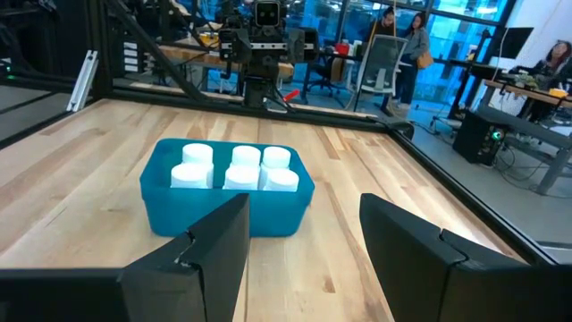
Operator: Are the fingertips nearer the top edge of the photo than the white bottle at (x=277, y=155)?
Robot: No.
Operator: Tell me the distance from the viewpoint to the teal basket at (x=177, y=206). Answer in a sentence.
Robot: Relative to the camera, the teal basket at (x=177, y=206) sits at a depth of 11.3 inches.
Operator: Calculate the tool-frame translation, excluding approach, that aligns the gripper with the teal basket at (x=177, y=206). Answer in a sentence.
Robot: The sideways and vertical offset from the gripper's axis to the teal basket at (x=177, y=206) is 4.6 inches left and 3.4 inches down.
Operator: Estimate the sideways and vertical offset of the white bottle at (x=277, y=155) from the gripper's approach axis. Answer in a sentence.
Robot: Aligning the claw with the white bottle at (x=277, y=155) in the gripper's own frame takes 0.8 inches left and 2.8 inches down.
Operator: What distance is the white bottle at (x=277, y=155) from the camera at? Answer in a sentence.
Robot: The white bottle at (x=277, y=155) sits 14.9 inches from the camera.
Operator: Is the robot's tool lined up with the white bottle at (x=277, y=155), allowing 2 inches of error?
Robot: No
